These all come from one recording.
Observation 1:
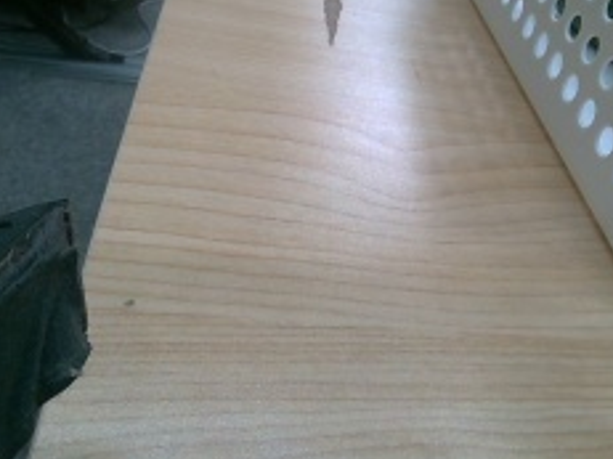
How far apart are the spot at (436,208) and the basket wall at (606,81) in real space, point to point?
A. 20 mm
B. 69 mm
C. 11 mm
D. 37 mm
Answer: B
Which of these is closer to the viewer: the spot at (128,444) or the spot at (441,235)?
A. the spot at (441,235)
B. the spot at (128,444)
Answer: B
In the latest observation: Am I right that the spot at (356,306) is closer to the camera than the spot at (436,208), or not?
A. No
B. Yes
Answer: B
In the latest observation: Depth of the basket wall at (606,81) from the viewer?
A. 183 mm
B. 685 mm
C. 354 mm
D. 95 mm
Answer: A
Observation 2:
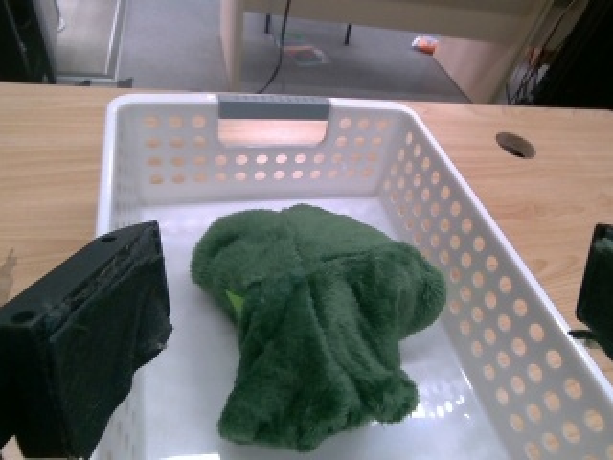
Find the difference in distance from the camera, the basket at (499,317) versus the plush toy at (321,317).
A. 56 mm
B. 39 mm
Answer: B
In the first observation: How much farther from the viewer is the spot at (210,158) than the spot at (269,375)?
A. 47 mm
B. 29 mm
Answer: A
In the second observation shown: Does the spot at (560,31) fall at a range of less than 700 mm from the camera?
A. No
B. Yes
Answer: A
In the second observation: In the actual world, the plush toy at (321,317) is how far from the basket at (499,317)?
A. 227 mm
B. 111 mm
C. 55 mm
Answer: B
